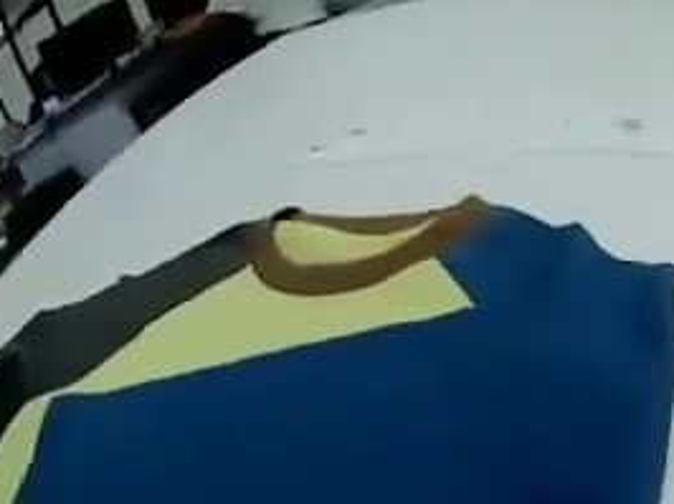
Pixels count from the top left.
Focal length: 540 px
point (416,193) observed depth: 12.0 inches
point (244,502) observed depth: 7.0 inches
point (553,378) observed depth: 6.5 inches
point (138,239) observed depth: 17.5 inches
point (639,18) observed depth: 19.0 inches
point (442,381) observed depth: 7.3 inches
